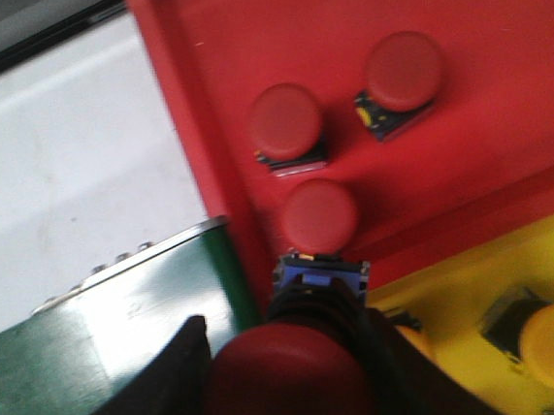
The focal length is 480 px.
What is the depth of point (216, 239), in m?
0.248
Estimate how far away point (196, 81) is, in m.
0.317
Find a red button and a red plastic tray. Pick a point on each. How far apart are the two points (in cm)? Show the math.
Red button: at (405, 63), depth ~ 23.1 cm
Red plastic tray: at (498, 158), depth ~ 29.6 cm
Offset in the image plane ~ 8.3 cm
Depth offset = 29.6 - 23.1 = 6.5 cm
Straight-line distance = sqrt(offset in the image plane**2 + depth offset**2) = sqrt(8.3**2 + 6.5**2) = 10.5 cm
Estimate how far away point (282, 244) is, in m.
0.306
